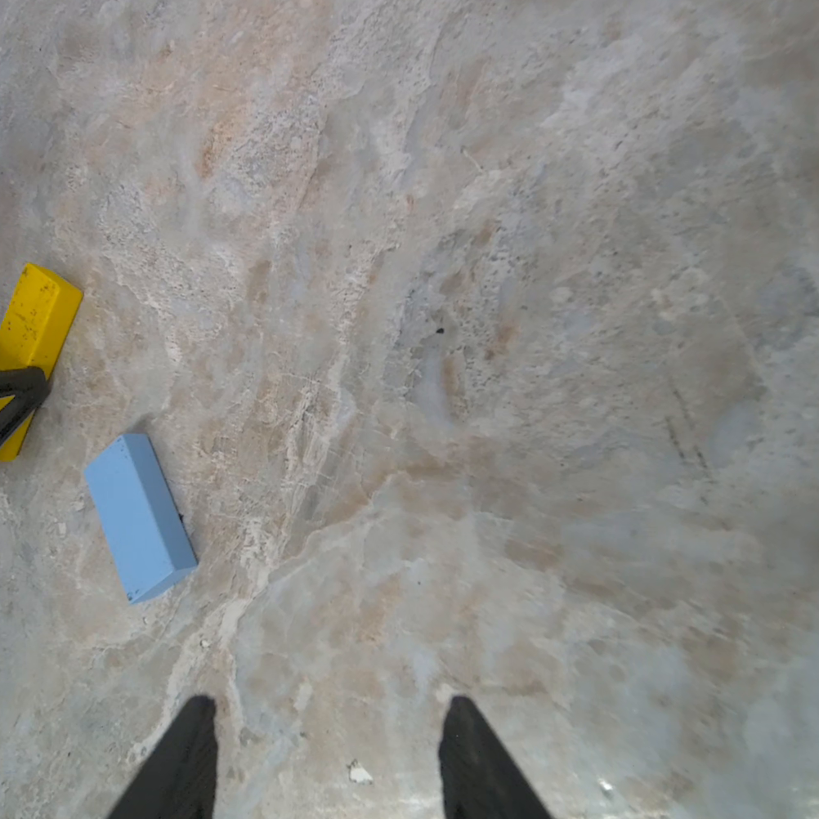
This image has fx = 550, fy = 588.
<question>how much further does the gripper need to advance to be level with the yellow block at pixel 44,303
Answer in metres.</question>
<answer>0.198 m</answer>
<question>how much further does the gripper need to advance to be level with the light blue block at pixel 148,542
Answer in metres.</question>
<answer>0.115 m</answer>
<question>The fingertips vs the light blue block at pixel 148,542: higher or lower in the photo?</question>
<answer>lower</answer>
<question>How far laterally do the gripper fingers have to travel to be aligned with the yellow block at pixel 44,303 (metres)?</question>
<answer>left 0.143 m</answer>
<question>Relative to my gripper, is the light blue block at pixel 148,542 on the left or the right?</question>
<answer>left</answer>
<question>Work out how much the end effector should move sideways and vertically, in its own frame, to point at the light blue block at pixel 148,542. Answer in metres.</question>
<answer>left 0.077 m, then down 0.055 m</answer>
